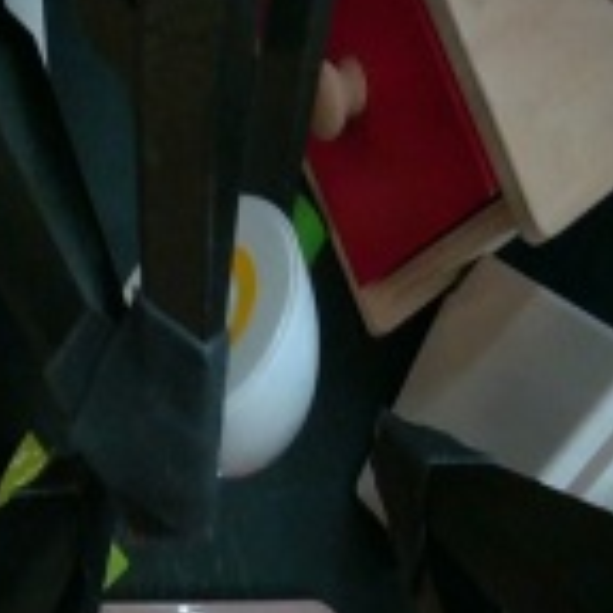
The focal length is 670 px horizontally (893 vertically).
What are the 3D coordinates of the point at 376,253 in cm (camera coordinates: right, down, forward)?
(3.0, -1.7, 30.5)

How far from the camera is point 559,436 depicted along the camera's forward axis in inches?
8.59

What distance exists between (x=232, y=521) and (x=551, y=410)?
13.2 centimetres

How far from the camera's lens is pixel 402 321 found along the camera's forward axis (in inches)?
13.19

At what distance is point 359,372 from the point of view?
1.072ft

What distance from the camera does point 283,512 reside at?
0.296 metres

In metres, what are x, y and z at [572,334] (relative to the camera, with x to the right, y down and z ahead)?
(0.090, 0.008, 0.241)

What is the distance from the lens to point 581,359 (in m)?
0.230

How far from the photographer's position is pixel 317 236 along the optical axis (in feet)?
1.049

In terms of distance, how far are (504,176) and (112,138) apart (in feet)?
0.519

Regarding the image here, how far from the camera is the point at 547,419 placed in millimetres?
227

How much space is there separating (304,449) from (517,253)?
0.151m

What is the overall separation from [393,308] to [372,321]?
11 millimetres

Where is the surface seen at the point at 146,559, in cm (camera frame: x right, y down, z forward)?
(-6.6, 7.8, 26.6)

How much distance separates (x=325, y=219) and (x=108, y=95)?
0.109 metres

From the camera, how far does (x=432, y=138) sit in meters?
0.259

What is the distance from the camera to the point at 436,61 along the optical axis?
0.245 meters
